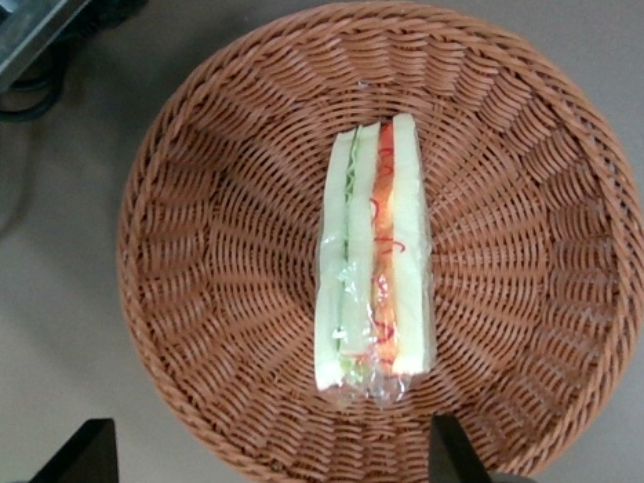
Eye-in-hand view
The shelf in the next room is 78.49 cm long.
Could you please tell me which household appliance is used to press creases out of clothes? An iron
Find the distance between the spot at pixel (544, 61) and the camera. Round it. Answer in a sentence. The spot at pixel (544, 61) sits 26 centimetres from the camera.
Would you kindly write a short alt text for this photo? A plastic-wrapped sandwich lies in a woven brown basket on a grey surface.
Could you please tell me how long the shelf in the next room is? 78.49 cm
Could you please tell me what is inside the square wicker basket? The basket is round; it holds a wrapped sandwich.
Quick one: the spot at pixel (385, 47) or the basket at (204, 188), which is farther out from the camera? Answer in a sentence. Of the basket at (204, 188) and the spot at pixel (385, 47), the one with the larger depth is the basket at (204, 188).
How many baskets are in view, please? One
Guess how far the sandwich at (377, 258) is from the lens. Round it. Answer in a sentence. From where the picture was taken, the sandwich at (377, 258) is about 25 centimetres away.
